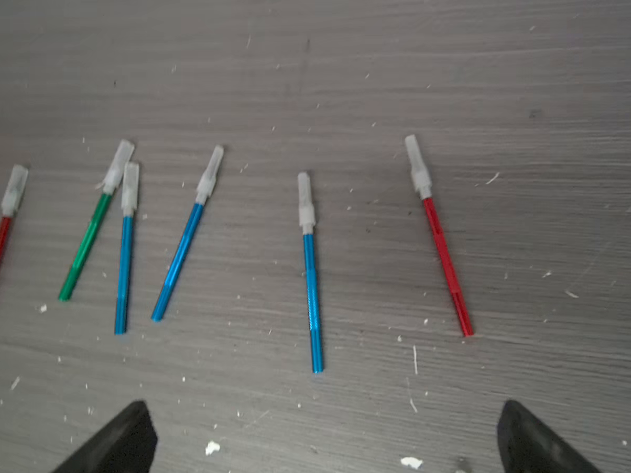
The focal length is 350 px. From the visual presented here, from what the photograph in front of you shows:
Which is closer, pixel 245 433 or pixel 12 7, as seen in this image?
pixel 245 433

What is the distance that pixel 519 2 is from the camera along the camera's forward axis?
0.962 ft

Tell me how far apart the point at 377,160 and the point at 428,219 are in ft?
0.21

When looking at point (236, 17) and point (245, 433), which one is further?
point (236, 17)

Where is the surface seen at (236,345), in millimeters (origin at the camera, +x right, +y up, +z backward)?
(-60, -77, -277)

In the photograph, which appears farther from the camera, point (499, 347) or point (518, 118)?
point (518, 118)

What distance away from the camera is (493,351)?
0.759 ft

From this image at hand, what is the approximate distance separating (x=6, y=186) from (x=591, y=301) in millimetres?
538

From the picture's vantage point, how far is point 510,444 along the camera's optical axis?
0.292ft

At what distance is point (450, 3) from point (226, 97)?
227 millimetres

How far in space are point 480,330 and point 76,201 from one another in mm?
376

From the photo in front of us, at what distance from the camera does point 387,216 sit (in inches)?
10.72

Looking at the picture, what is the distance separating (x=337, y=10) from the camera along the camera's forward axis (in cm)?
34.0

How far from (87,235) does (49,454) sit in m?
0.17

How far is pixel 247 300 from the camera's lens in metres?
0.28

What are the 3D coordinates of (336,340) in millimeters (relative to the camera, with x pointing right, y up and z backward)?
(16, -70, -259)

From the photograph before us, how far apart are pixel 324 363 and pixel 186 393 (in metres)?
0.11

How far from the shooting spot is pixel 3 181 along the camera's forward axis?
15.21 inches

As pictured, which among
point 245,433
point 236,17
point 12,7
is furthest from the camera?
point 12,7

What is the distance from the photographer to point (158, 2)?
40.7 cm

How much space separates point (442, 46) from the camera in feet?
0.98

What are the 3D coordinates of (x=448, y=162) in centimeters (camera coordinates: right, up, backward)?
(10.5, 5.5, -27.1)

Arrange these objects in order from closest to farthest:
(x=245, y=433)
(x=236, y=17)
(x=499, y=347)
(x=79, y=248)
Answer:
(x=499, y=347)
(x=245, y=433)
(x=79, y=248)
(x=236, y=17)
